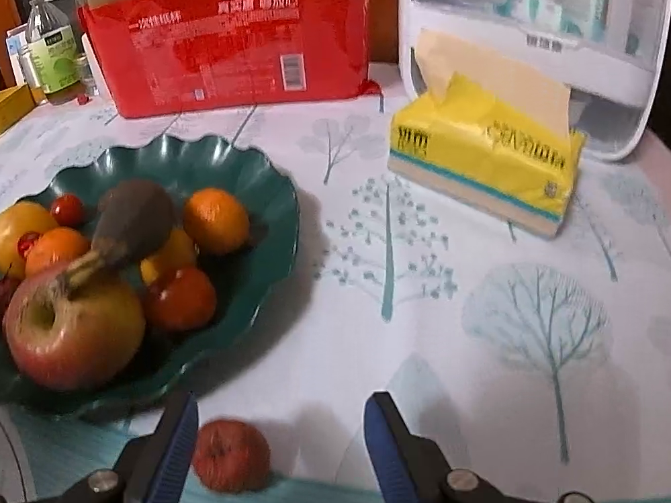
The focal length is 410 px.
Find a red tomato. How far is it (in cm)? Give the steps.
Location: (179, 303)
Edge pixels: (172, 272), (187, 330)
Size in the image = sqrt((187 - 172)^2 + (330 - 272)^2) = 60 px
Actual size ≈ 2.9 cm
Distance = focal length * actual size / size in the image = 410 * 2.9 / 60 = 19.8 cm
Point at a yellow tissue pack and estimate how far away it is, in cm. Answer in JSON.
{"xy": [500, 154], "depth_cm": 22.1}
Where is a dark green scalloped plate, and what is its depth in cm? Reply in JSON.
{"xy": [243, 279], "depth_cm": 22.4}
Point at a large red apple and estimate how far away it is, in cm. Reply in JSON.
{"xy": [71, 336], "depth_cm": 15.3}
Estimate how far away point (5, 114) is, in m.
0.494
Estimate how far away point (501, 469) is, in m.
0.148
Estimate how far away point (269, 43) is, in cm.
33.5
